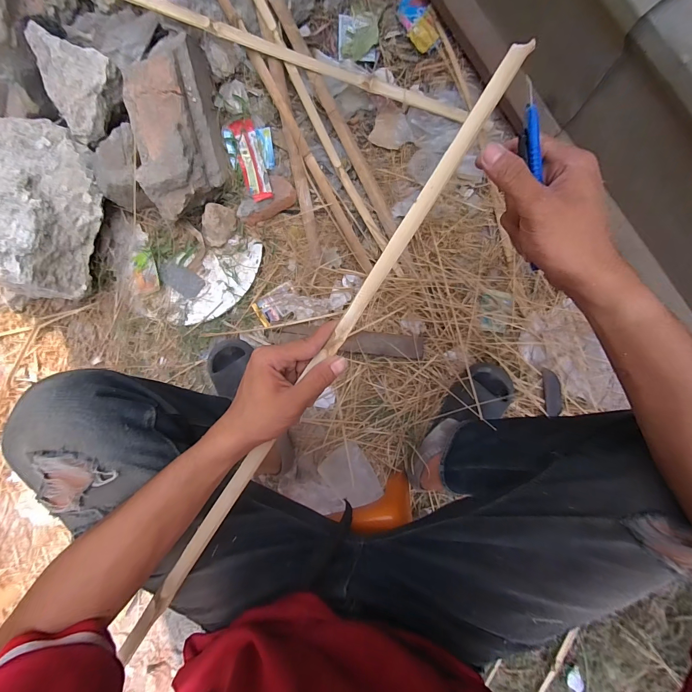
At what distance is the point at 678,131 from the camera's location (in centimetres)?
50.9

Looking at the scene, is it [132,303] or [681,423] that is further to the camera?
[132,303]

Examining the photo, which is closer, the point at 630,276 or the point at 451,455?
the point at 630,276

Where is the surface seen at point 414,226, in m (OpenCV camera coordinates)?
(0.064, -0.112, 0.313)

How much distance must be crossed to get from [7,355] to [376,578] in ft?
3.164

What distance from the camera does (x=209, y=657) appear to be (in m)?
0.418

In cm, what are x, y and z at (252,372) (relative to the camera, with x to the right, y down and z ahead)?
(-8.9, 2.5, 31.5)

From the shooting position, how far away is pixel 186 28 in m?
0.719

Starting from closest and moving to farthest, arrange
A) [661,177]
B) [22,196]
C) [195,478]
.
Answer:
1. [195,478]
2. [661,177]
3. [22,196]

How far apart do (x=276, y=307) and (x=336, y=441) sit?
1.142 ft

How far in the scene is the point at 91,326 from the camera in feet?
2.669

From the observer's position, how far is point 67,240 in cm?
67.9

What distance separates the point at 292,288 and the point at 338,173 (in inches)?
11.20

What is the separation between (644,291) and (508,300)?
0.538 m

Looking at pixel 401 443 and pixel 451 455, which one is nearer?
pixel 451 455

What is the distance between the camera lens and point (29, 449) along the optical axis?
0.304 meters

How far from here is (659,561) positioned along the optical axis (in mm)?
303

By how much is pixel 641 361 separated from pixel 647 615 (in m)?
0.795

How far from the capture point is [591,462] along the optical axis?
0.355 m

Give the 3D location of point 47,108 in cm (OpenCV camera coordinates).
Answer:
(-65.8, -52.3, 73.5)

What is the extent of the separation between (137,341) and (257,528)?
0.601 m

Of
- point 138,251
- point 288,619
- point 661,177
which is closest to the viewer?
point 288,619

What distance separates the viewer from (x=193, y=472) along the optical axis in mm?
304
